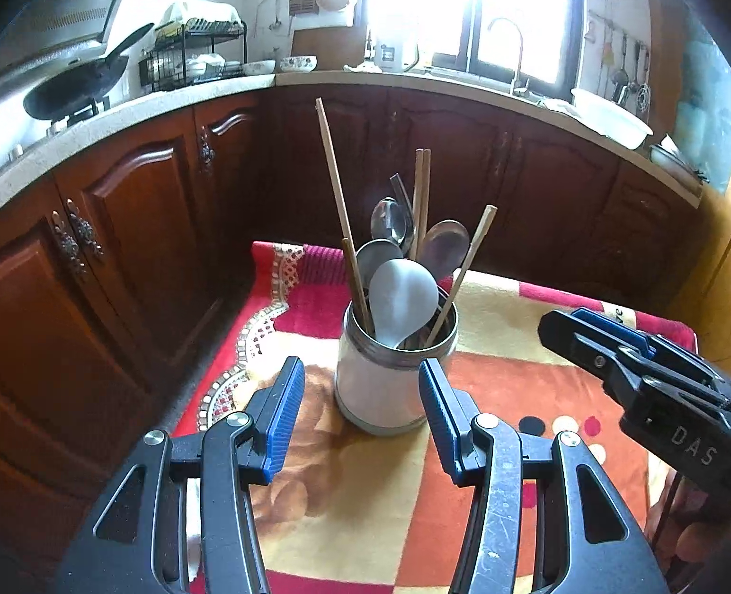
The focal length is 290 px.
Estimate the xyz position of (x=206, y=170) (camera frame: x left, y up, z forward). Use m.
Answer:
(0.433, 0.347, 0.658)

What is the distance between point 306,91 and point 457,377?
96.0 cm

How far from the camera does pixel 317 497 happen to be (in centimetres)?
21.2

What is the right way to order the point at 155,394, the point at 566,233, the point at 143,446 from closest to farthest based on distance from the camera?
1. the point at 143,446
2. the point at 155,394
3. the point at 566,233

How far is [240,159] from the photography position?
79.7 centimetres

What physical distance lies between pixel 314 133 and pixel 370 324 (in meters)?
0.90

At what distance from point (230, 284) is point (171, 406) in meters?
0.47

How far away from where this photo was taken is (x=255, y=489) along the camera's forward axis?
0.21 m

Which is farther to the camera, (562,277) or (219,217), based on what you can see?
(562,277)

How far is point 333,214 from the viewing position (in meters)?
1.11

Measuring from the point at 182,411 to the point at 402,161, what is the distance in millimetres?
1097

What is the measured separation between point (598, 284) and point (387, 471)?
1.22m

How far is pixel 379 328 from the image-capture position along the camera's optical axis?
0.22m

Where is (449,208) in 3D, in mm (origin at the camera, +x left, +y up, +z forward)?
(-296, 313, 973)

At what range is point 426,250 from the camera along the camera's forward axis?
0.22 metres

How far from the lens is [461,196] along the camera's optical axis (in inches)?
36.48

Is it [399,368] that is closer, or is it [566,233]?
[399,368]

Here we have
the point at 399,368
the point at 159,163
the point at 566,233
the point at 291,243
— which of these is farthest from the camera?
the point at 291,243

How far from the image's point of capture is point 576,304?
1.113 feet

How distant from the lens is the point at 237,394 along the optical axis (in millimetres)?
284

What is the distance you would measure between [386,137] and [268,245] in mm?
677

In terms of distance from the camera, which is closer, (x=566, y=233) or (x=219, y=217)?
(x=219, y=217)

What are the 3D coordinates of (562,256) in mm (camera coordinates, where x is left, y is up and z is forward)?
(-767, 157, 941)
